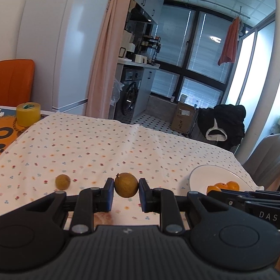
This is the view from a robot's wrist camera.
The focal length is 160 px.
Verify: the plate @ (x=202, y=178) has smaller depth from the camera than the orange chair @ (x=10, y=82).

Yes.

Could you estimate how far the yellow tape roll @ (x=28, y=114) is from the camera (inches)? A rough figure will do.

14 in.

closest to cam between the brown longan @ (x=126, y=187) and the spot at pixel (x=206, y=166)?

The brown longan @ (x=126, y=187).

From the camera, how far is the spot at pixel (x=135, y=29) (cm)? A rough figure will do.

233 cm.

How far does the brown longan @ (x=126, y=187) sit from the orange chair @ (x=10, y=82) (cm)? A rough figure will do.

110 cm.

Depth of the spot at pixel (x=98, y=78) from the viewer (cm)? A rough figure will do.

111 cm.

